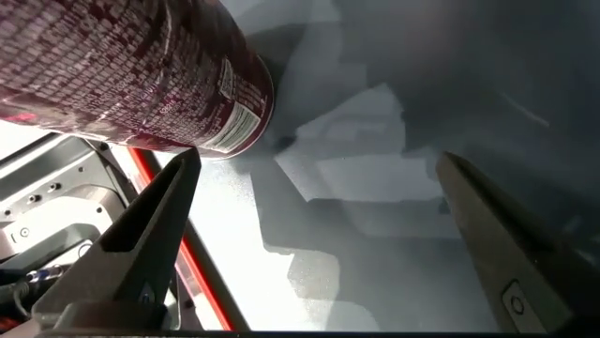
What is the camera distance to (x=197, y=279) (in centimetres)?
17.6

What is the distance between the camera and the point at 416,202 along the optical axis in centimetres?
16.5

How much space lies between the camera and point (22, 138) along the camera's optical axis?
1.134ft

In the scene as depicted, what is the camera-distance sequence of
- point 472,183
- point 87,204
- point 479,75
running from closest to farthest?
1. point 472,183
2. point 479,75
3. point 87,204

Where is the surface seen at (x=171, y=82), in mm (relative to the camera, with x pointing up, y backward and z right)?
(25, -89, -37)

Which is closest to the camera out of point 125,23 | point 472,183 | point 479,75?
point 125,23

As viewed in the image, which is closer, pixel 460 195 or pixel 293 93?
pixel 460 195

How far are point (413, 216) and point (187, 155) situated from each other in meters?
0.119

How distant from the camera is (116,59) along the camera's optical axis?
0.069 metres

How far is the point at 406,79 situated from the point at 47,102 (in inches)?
6.29

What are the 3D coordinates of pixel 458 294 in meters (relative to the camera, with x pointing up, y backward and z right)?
(-0.065, -0.158, 0.084)

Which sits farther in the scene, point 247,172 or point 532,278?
point 247,172

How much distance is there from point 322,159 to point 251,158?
1.63 inches

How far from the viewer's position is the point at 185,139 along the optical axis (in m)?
0.120

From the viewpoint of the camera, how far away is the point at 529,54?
0.161 metres

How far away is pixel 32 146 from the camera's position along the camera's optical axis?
0.348m

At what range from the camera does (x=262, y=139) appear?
0.593 feet

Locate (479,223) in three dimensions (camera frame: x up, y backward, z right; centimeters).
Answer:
(-1.6, -9.2, 5.5)

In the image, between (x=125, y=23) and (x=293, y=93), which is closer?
(x=125, y=23)

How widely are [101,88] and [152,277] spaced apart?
0.160ft

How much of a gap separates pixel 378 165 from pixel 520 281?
10.0 cm

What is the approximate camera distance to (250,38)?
18.7 cm

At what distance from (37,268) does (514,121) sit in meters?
0.454
